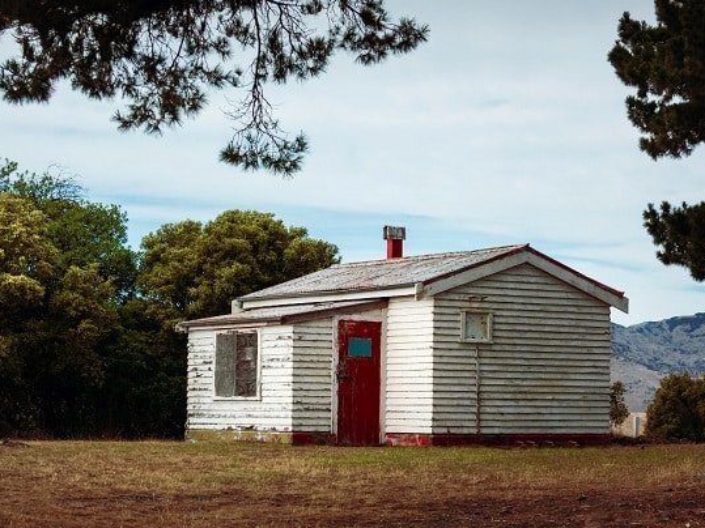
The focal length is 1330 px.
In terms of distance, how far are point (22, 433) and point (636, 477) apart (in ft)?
59.0

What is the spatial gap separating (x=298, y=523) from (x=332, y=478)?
14.3 feet

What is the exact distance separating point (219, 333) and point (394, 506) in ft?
46.2

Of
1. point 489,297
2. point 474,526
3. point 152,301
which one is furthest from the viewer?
point 152,301

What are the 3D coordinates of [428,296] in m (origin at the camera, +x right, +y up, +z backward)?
(1.47, -0.62, -25.77)

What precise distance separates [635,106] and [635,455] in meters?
6.92

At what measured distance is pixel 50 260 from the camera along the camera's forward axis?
107 feet

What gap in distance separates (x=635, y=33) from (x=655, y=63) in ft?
6.02

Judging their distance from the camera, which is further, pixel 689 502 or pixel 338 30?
pixel 338 30

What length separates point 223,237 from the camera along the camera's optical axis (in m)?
35.2

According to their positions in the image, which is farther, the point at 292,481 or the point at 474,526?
the point at 292,481

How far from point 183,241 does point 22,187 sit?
817 centimetres

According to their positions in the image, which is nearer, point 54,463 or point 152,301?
point 54,463

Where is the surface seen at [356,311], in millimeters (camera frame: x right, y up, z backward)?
(77, -954, -26513)

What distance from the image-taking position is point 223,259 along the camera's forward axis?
34889 millimetres

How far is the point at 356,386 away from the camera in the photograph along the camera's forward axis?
26.4 meters

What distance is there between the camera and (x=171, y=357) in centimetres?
3436

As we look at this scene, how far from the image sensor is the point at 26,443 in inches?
930

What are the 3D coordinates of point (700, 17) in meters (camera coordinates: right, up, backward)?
(5.84, 4.14, -22.43)

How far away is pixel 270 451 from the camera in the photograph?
74.4ft

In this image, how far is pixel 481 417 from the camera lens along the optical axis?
85.8ft

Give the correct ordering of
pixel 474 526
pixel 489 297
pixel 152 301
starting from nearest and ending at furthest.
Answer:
pixel 474 526, pixel 489 297, pixel 152 301

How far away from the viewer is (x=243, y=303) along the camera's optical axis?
103ft
